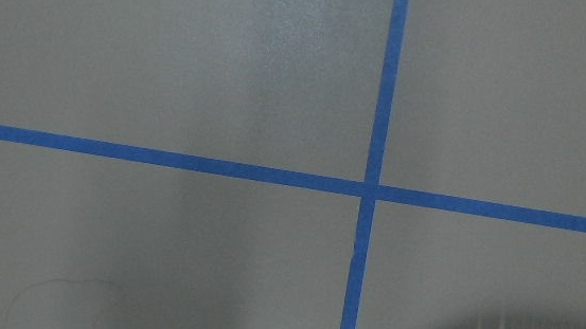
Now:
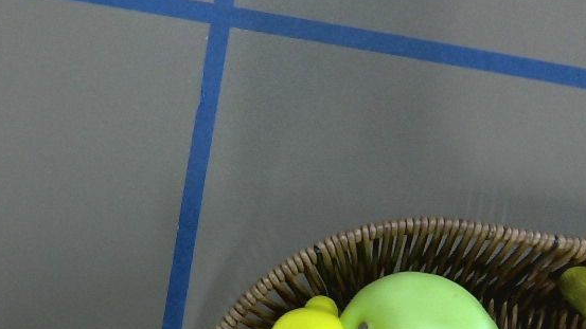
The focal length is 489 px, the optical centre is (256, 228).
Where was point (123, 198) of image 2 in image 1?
[295, 326]
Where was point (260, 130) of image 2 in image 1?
[399, 275]
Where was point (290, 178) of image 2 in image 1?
[423, 312]
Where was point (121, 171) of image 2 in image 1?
[294, 306]
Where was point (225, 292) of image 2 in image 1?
out of view
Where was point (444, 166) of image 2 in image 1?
[544, 303]
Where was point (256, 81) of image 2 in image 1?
[396, 239]
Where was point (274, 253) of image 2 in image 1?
out of view
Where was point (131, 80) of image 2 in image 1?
[302, 239]
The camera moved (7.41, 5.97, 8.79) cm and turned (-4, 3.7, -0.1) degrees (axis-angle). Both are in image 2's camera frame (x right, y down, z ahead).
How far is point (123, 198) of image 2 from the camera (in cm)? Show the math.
In image 1: (295, 326)
Lens distortion: small
Corrected for the turn = (295, 326) rotated by (4, -3.7, 0.1) degrees = (263, 291)
Parallax in x = 263 - 123 = 140 px
Pixels from centre = 263 - 256 = 7 px
Depth = (focal length * move right - pixels from centre * move ahead) / parallax = (489 * 7.41 - 7 * 8.79) / 140 = (3623.49 - 61.53) / 140 = 3561.96 / 140 = 25.4 cm
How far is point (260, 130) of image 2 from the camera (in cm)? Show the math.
In image 1: (399, 275)
Lens distortion: small
Corrected for the turn = (399, 275) rotated by (4, -3.7, 0.1) degrees = (365, 240)
Parallax in y = 240 - 130 = 110 px
Pixels from centre = 240 - 228 = 12 px
Depth = (focal length * move down - pixels from centre * move ahead) / parallax = (489 * 5.97 - 12 * 8.79) / 110 = (2919.33 - 105.48) / 110 = 2813.85 / 110 = 25.6 cm
